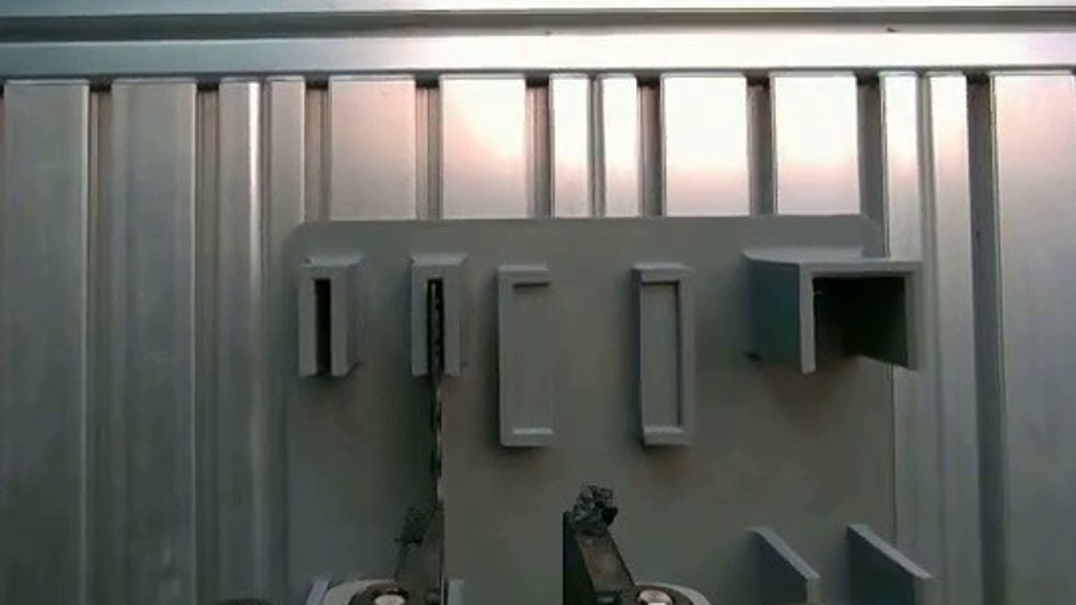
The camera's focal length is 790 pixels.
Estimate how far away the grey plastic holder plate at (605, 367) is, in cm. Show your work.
True size ~ 21.0 cm
Opposite edges: (289, 445), (891, 438)
Size in pixels = sqrt((891 - 289)**2 + (445 - 438)**2) = 602 px
Distance from the camera = focal length * true size / size in pixels = 790 * 21.0 / 602 = 27.6 cm
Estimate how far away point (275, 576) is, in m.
0.28
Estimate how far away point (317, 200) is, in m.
0.28
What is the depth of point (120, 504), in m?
0.28
